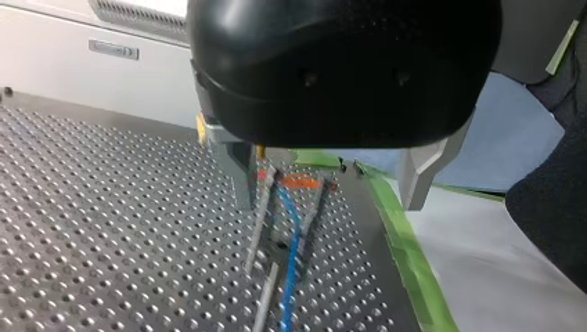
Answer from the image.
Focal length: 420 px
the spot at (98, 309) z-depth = 12.2 in
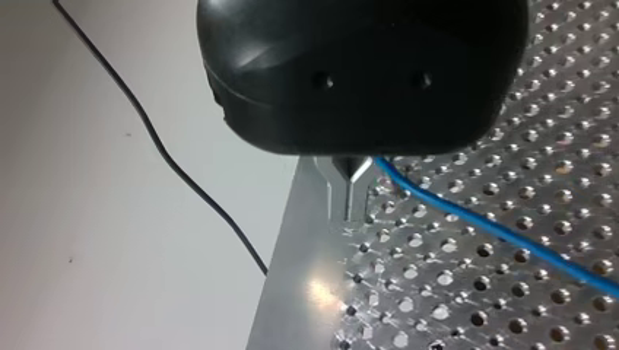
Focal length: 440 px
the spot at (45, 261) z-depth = 44.3 in
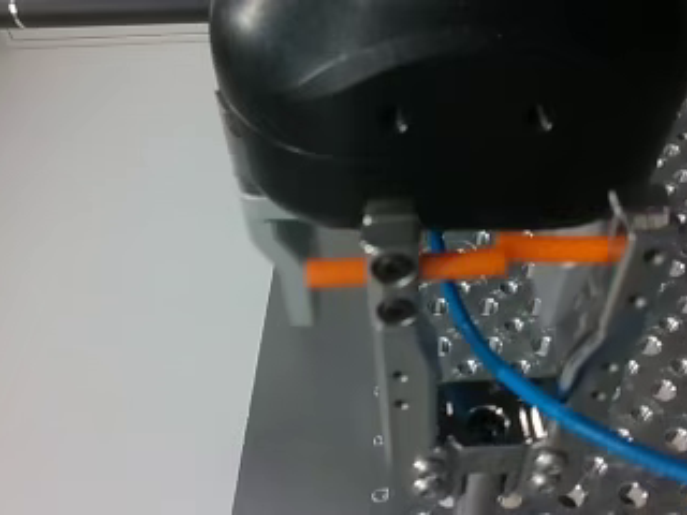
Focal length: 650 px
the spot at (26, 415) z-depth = 10.3 in
